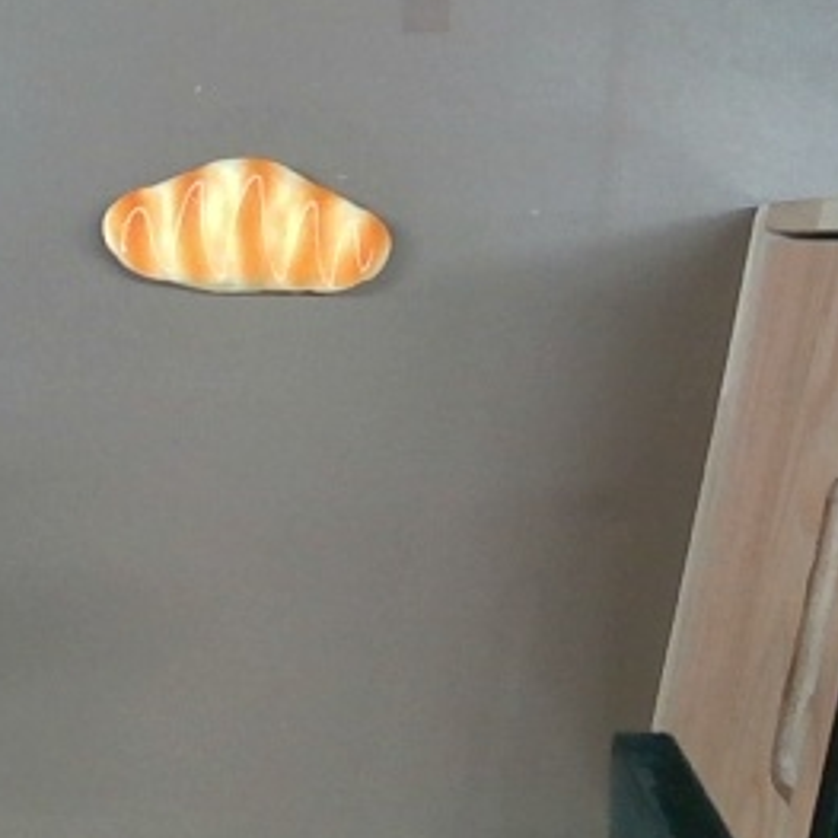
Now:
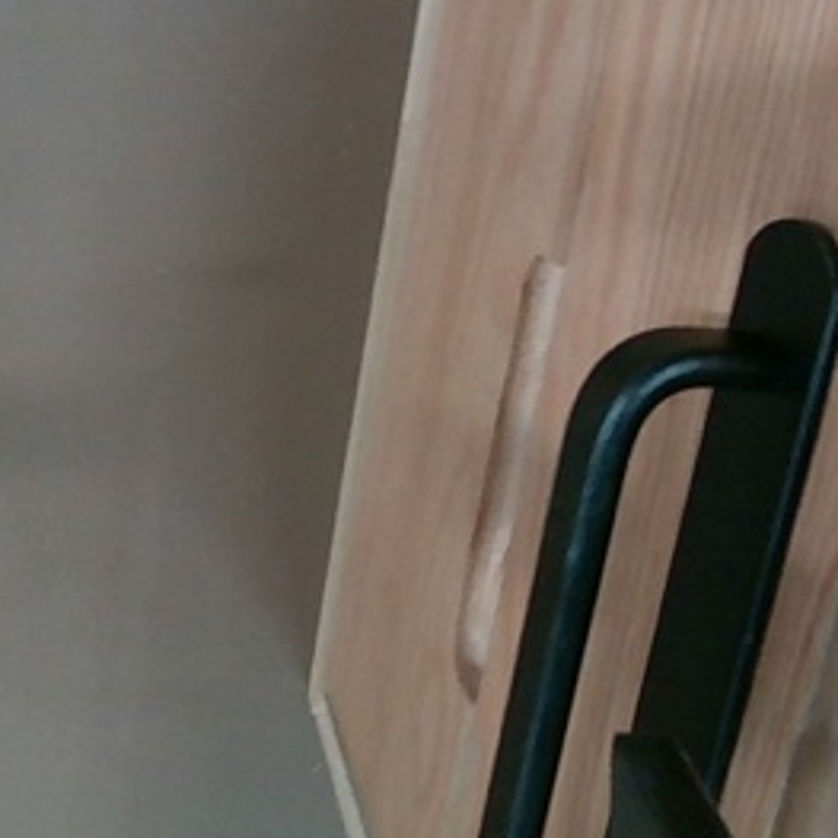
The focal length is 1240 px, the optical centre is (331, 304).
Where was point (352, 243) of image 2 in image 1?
[679, 484]
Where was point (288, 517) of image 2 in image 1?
[619, 698]
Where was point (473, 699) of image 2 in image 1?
[788, 800]
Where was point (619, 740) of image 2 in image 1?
on the gripper
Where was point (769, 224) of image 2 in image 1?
out of view
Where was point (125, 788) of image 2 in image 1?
out of view
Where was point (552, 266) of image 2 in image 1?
out of view
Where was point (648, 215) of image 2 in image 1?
out of view
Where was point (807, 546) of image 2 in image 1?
out of view
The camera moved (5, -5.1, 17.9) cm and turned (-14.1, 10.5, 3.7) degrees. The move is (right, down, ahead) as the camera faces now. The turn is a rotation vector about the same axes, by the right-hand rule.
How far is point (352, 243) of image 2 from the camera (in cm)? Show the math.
Same point in image 1: (679, 484)
Lens distortion: small
Corrected for the turn = (679, 484) rotated by (14.1, -10.5, -3.7) degrees = (442, 161)
Shift in x = 442 - 352 = 90 px
Pixels from centre = 442 - 331 = 111 px
Depth = (focal length * move right - pixels from centre * move ahead) / shift = (1240 * 5 - 111 * 17.9) / 90 = (6200 - 1986.9) / 90 = 4213.1 / 90 = 46.8 cm
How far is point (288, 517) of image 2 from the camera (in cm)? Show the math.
Same point in image 1: (619, 698)
Lens distortion: small
Corrected for the turn = (619, 698) rotated by (14.1, -10.5, -3.7) degrees = (392, 363)
Shift in y = 363 - 517 = -154 px
Pixels from centre = 363 - 304 = 59 px
Depth = (focal length * move down - pixels from centre * move ahead) / shift = (1240 * (-5.1) - 59 * 17.9) / (-154) = (-6324 - 1056.1) / (-154) = -7380.1 / (-154) = 47.9 cm
